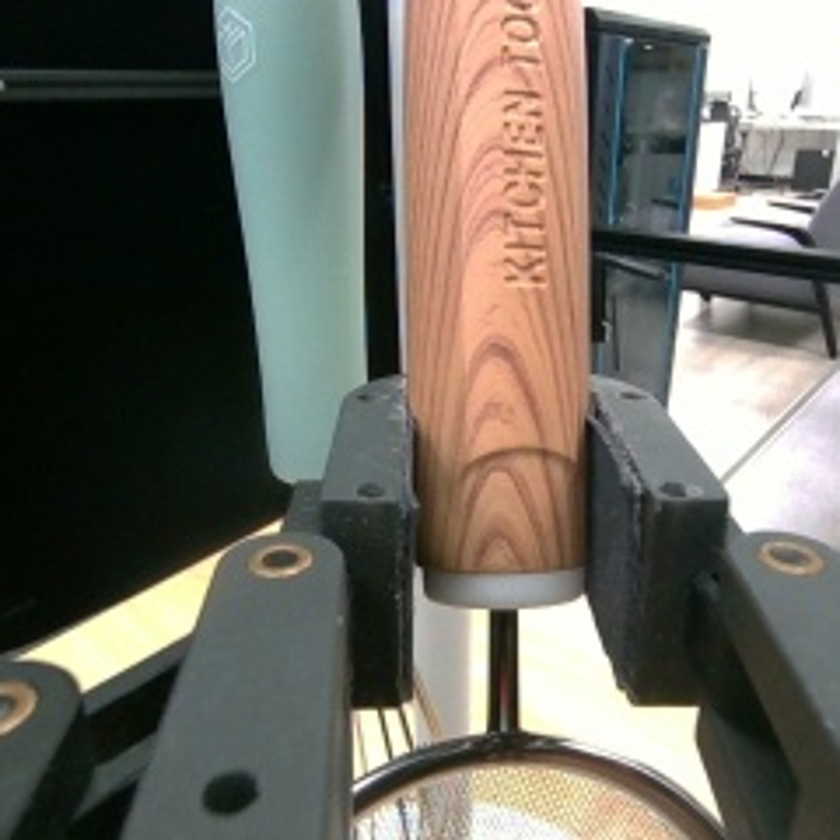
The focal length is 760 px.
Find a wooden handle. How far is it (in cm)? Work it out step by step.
Pixel: (495, 50)
Endpoints: (411, 304), (586, 304)
Size in the image = 586 - 411 = 175 px
Physical size ~ 2.2 cm
Distance from the camera = focal length * physical size / size in the image = 760 * 2.2 / 175 = 9.6 cm
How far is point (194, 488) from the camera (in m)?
1.379
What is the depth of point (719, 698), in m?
0.074
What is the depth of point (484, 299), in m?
0.092
